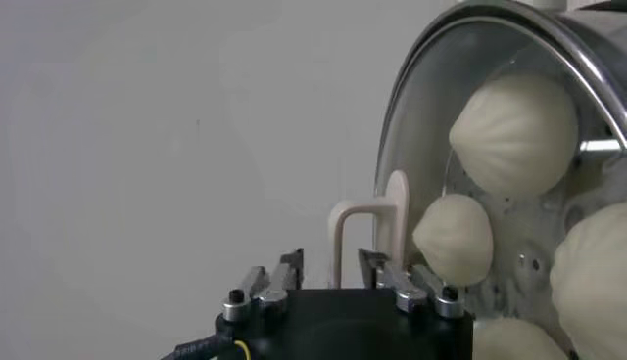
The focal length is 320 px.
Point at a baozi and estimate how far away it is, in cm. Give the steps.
Position in the image: (512, 132)
Edge pixels: (467, 103), (567, 166)
Size in pixels = √((567 − 467)² + (166 − 103)²) = 118 px
True size ≈ 6.7 cm
Depth = focal length × true size ÷ size in pixels = 320 × 6.7 ÷ 118 = 18.2 cm
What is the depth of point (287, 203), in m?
0.516
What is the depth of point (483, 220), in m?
0.246
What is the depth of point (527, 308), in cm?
21.6
